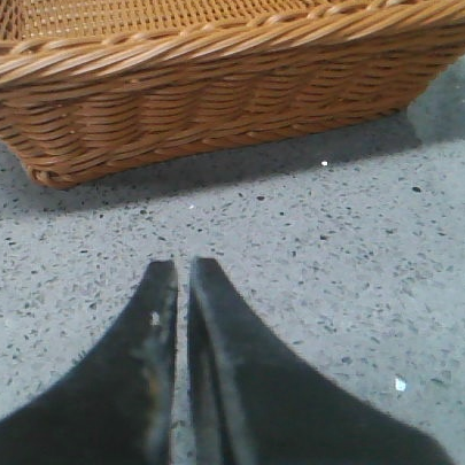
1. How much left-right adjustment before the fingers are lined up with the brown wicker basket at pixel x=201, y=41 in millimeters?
8 millimetres to the right
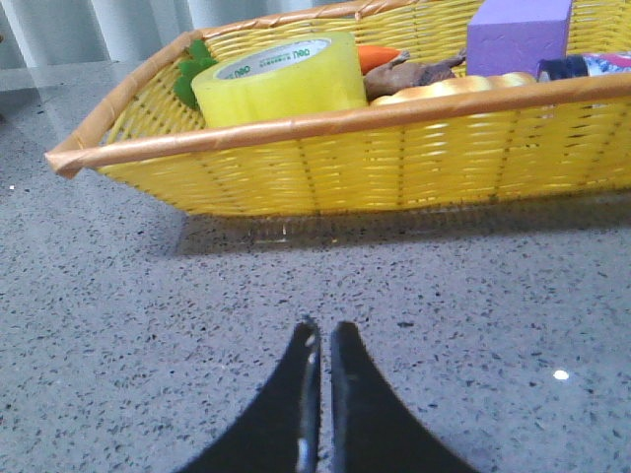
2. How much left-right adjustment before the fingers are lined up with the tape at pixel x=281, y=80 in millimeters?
20 millimetres to the left
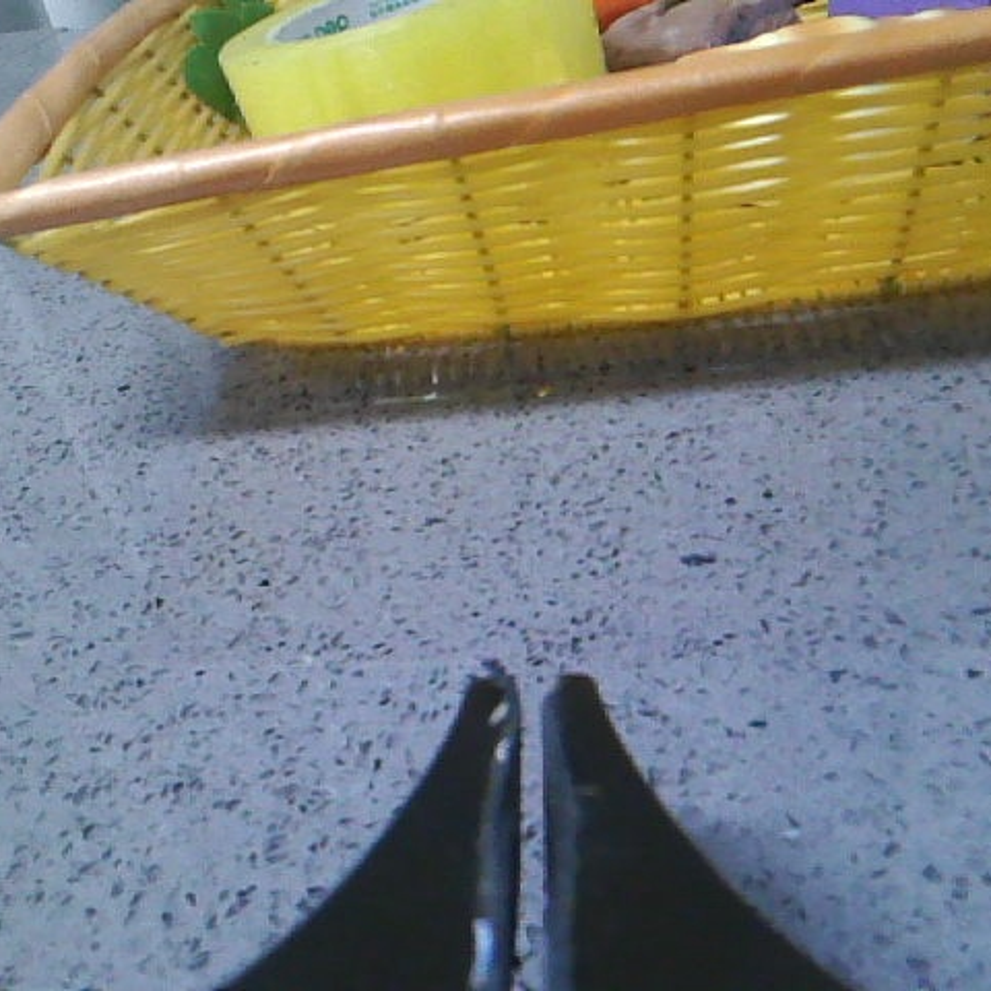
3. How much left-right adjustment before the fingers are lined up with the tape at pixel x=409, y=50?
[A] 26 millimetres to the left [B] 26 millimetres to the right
[A] 26 millimetres to the left
